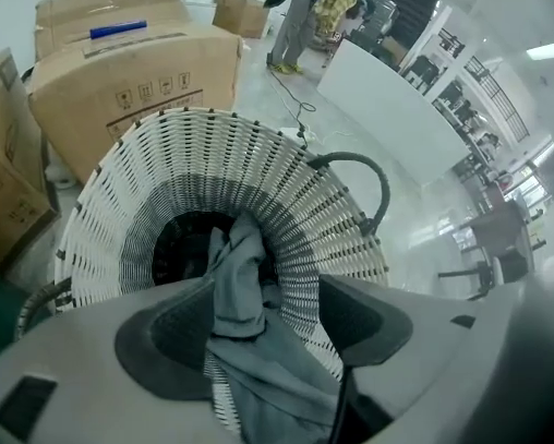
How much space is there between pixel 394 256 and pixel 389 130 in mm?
1151

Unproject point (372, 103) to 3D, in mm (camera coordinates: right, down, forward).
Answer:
(896, -1045, 1165)

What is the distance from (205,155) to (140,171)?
0.381 ft

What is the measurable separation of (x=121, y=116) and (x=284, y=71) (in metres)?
1.729

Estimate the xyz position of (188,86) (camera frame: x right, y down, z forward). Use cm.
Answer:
(-23.8, -36.1, 31.9)

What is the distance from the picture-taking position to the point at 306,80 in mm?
1418

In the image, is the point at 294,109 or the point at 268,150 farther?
the point at 294,109

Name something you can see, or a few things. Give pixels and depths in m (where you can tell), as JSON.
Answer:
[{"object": "blue marker", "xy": [117, 30]}, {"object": "boxes", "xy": [133, 76], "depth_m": 0.193}, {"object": "cloth", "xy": [232, 283]}, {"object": "basket", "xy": [329, 207], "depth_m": 0.264}]

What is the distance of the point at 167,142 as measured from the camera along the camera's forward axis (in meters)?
0.217

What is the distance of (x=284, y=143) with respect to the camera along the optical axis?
238 mm

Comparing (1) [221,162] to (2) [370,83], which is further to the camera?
(2) [370,83]

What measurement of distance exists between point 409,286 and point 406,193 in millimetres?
765

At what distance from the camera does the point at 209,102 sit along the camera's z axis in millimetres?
423

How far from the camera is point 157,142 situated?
0.666ft

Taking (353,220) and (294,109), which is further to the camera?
(294,109)

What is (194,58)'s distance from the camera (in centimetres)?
26.1

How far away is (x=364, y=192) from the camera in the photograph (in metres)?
0.972

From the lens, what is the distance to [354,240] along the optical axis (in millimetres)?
248
